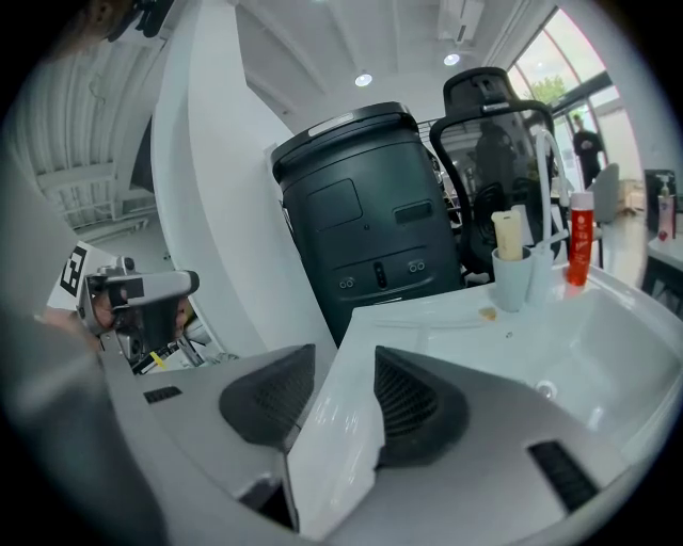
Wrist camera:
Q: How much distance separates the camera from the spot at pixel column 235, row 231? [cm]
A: The spot at pixel column 235, row 231 sits about 28.8 centimetres away.
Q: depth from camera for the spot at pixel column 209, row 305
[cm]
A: Approximately 32.2 centimetres.
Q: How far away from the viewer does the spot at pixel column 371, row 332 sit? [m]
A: Estimated at 0.345 metres.
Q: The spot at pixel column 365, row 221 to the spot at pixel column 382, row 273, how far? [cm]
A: 16.7 centimetres
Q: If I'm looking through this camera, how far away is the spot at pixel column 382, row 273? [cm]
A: 48.8 centimetres from the camera.
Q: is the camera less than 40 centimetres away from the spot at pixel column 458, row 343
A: yes
